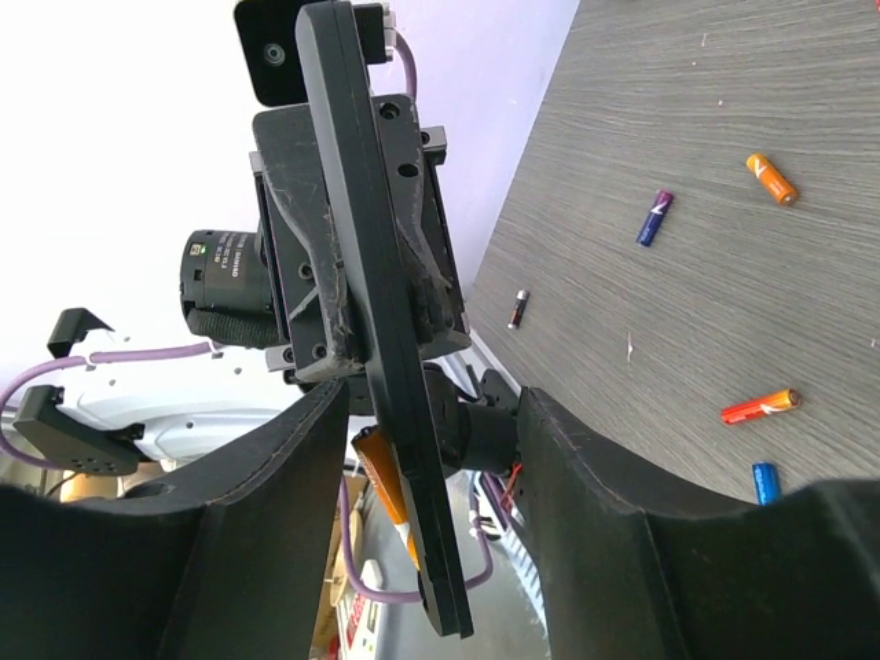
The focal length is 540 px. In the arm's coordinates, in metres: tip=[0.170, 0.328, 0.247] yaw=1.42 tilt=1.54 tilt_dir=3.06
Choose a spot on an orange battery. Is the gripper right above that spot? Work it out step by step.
Orange battery: pixel (762, 168)
Spot straight below the gripper: right of the picture
Gap right in the picture ~ 0.015 m, after correcting for the viewing angle (in raw pixels, the point is left of the landing spot)
Gap up in the picture ~ 0.197 m
Picture right, in the arm's axes = (cos(yaw), sin(yaw)) = (cos(1.42), sin(1.42)) = (0.150, 0.989)
Picture up, in the arm's axes = (-sin(yaw), cos(yaw)) = (-0.989, 0.150)
Move = gap right * picture right + gap up * picture up = 0.015 * (0.150, 0.989) + 0.197 * (-0.989, 0.150) = (-0.193, 0.044) m
Target = tip + move = (0.170, 0.328) + (-0.193, 0.044) = (-0.023, 0.372) m
Length of the move = sqrt((-0.193)**2 + 0.044**2) = 0.198 m
Lined up (within 0.02 m)? 0.198 >= 0.02, so no
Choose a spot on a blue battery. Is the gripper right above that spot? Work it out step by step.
Blue battery: pixel (664, 198)
Spot straight below the gripper: right of the picture
Gap right in the picture ~ -0.054 m
Gap up in the picture ~ 0.242 m
Picture right, in the arm's axes = (cos(yaw), sin(yaw)) = (cos(1.42), sin(1.42)) = (0.150, 0.989)
Picture up, in the arm's axes = (-sin(yaw), cos(yaw)) = (-0.989, 0.150)
Move = gap right * picture right + gap up * picture up = -0.054 * (0.150, 0.989) + 0.242 * (-0.989, 0.150) = (-0.247, -0.017) m
Target = tip + move = (0.170, 0.328) + (-0.247, -0.017) = (-0.077, 0.311) m
Length of the move = sqrt((-0.247)**2 + (-0.017)**2) = 0.248 m
Lined up (within 0.02 m)? 0.248 >= 0.02, so no
